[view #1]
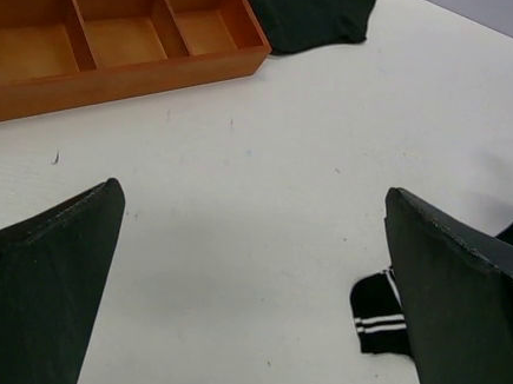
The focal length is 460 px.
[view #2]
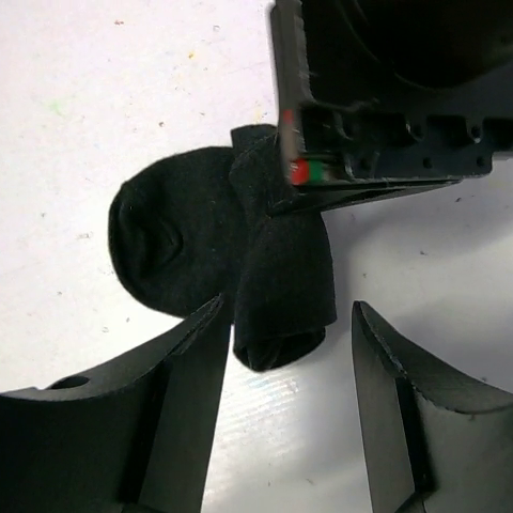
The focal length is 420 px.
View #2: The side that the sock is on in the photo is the left.
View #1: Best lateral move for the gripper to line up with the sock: right.
